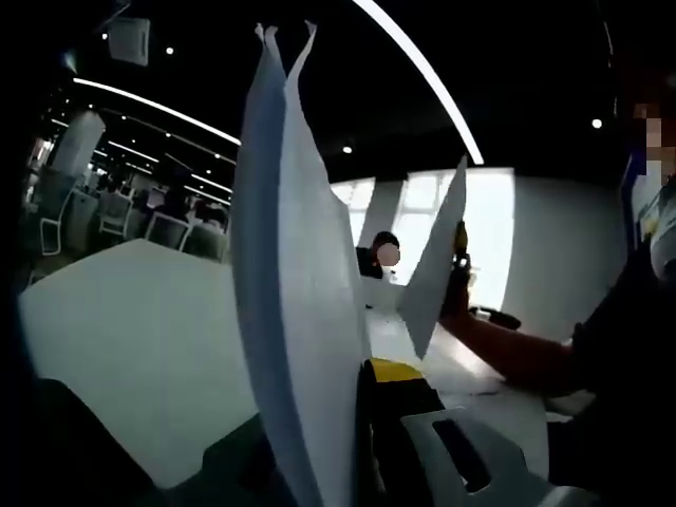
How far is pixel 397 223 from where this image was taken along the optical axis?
332.2 centimetres

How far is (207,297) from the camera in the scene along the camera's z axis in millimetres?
374

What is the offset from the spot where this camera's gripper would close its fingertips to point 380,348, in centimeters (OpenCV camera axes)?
(5.3, 14.2, 30.4)

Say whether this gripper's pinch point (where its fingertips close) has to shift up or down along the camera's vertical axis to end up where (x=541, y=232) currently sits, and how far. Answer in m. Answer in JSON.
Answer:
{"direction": "up", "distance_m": 0.281}

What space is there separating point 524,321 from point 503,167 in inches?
74.96

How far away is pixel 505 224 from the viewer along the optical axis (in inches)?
84.39

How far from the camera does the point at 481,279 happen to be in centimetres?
220.9

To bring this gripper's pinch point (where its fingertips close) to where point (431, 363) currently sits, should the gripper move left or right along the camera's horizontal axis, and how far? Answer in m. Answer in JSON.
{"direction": "right", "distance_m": 0.151}

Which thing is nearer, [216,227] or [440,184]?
[216,227]

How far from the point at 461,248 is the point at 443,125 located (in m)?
2.761

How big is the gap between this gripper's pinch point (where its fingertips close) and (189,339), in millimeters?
210

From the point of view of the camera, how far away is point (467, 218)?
2.534 m

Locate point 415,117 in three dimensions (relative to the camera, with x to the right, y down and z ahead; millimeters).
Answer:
(772, -1773, 2439)

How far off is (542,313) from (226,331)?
2.483 meters

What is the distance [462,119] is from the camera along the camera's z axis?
171.9 centimetres

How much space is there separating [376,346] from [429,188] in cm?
308.2

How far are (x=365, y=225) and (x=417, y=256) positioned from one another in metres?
1.209

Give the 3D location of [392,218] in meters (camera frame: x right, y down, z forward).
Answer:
(0.565, -0.563, 3.430)

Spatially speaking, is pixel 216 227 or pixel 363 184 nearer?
pixel 216 227

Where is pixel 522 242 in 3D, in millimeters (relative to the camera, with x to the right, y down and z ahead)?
(1811, -129, 1941)

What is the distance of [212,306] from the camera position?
336mm

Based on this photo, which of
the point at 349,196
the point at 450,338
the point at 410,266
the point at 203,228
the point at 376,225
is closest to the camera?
the point at 450,338

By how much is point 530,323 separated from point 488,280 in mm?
704

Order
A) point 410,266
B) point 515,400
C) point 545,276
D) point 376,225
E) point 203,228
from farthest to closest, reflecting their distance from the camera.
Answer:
point 376,225
point 410,266
point 203,228
point 545,276
point 515,400

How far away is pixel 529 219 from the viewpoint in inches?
75.69

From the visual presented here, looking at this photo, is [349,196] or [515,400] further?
[349,196]

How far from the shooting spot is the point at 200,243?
78.43 inches
